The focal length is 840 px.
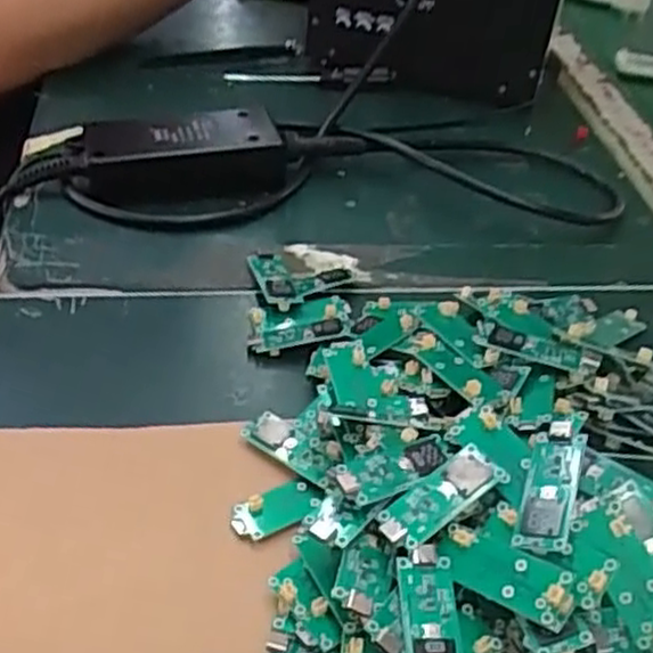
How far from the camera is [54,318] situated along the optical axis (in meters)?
0.419

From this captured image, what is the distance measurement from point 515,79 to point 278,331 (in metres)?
0.310

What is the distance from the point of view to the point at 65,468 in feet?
1.131

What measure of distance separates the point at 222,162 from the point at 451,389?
0.723ft

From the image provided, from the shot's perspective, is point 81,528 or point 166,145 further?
point 166,145

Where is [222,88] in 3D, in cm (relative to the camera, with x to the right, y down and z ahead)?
(-7.3, -16.8, 59.8)

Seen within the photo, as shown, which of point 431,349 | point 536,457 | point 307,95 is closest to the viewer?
point 536,457

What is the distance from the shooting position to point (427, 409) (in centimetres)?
35.3

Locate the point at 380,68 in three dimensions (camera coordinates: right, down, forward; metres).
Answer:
(0.038, -0.184, 0.606)

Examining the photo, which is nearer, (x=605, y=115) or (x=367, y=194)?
(x=367, y=194)

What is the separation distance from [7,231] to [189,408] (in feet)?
0.537

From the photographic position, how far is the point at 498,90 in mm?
621

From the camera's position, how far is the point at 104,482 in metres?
0.343

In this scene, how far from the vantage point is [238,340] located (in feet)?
1.351

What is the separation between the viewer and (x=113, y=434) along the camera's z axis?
1.186 feet

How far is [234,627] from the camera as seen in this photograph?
0.965 feet

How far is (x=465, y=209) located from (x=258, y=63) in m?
0.219

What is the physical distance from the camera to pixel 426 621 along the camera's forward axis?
0.279m

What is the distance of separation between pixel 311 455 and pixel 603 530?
12.2 cm

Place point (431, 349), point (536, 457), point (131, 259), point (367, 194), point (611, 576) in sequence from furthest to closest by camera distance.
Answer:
point (367, 194) > point (131, 259) > point (431, 349) > point (536, 457) > point (611, 576)

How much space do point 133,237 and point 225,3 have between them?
0.316 meters

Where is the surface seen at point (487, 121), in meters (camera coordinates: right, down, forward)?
(0.114, -0.145, 0.599)

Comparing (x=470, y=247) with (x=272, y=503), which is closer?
(x=272, y=503)
